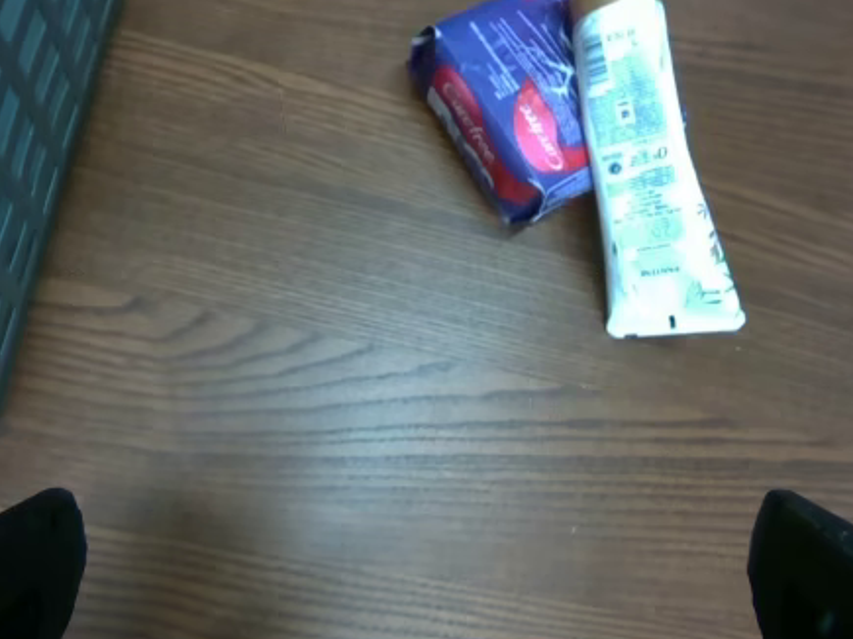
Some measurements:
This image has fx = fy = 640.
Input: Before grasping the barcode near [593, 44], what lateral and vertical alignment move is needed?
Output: right 10.1 centimeters; up 4.6 centimeters
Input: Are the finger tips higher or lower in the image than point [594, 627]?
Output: higher
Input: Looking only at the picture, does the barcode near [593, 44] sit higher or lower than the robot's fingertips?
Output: higher
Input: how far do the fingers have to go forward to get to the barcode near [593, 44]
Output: 30.1 centimeters
